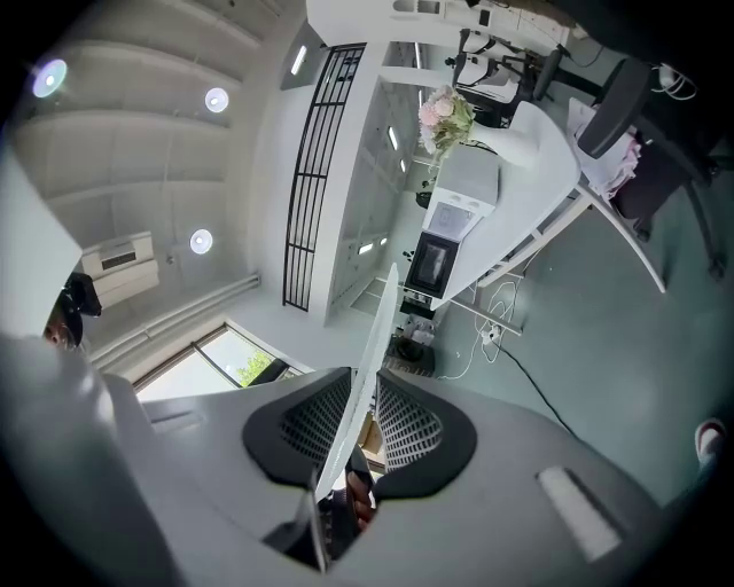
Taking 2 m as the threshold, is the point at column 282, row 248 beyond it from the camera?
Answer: Yes
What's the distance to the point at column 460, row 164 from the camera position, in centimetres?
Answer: 58.0 cm
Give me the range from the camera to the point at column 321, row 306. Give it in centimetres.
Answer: 381.6 cm
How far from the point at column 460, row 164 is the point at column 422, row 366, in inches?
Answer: 123.1 in
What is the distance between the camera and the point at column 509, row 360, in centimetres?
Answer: 117.1 cm
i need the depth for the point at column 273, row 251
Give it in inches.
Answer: 148.7 in
